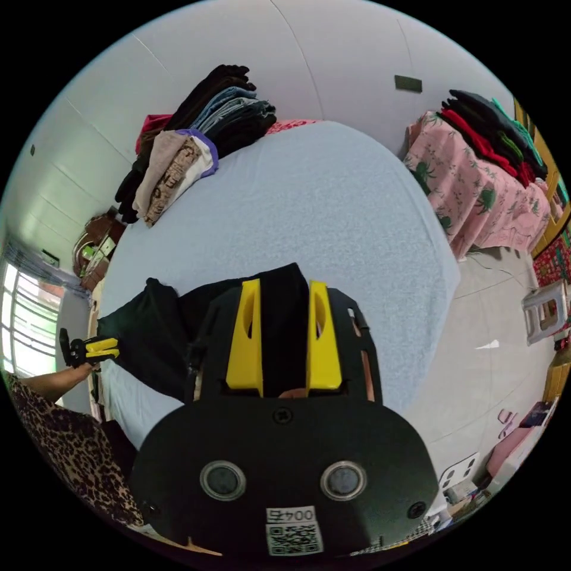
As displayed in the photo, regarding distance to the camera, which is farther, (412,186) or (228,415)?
(412,186)

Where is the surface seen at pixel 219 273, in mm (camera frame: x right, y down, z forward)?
(-123, -30, 283)

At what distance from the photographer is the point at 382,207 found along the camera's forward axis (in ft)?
0.726

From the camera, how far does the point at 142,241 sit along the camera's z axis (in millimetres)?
518

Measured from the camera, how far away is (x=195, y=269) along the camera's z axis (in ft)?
1.025

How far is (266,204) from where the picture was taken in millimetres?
306

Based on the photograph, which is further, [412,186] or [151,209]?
[151,209]

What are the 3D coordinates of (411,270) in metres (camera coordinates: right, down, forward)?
(0.161, -0.025, 0.179)

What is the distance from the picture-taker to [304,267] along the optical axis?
23.0cm

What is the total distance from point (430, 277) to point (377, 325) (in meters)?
0.098

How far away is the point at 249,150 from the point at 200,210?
0.995ft

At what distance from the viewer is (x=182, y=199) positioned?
484 millimetres

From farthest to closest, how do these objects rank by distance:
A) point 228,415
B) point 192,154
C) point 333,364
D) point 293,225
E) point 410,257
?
point 192,154, point 293,225, point 410,257, point 333,364, point 228,415

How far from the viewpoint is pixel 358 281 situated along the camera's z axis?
0.653 feet

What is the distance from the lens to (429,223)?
187 mm

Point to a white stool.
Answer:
(544, 309)

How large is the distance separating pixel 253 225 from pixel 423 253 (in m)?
0.286

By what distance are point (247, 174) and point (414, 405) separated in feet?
1.889
